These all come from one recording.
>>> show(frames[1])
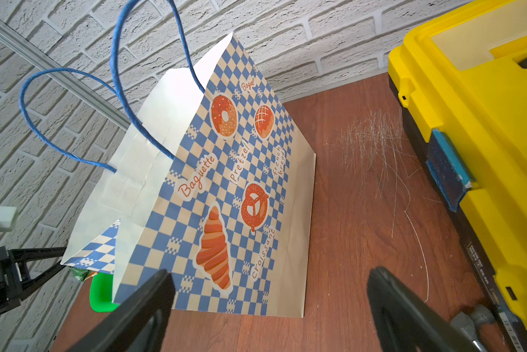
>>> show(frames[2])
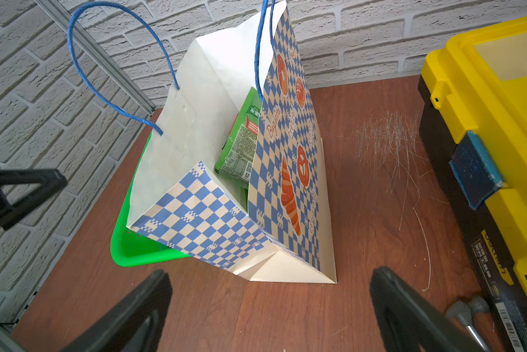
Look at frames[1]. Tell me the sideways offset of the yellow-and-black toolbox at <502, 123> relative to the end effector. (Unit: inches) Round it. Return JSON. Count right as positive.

{"right_in": 7}

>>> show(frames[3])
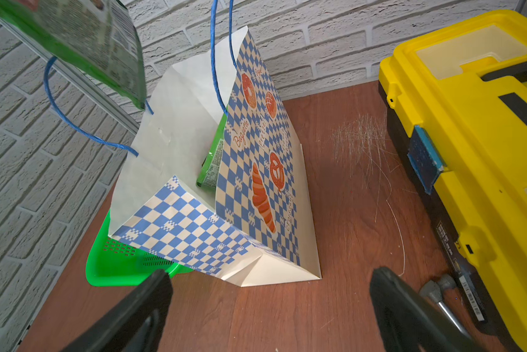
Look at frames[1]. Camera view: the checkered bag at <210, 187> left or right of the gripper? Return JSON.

{"result": "left"}

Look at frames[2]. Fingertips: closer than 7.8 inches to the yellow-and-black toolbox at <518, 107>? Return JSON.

{"result": false}

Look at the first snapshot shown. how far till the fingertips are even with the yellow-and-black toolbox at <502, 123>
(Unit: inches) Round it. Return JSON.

{"result_in": 4}

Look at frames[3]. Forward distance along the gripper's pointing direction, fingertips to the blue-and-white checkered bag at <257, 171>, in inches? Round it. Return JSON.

{"result_in": 6}

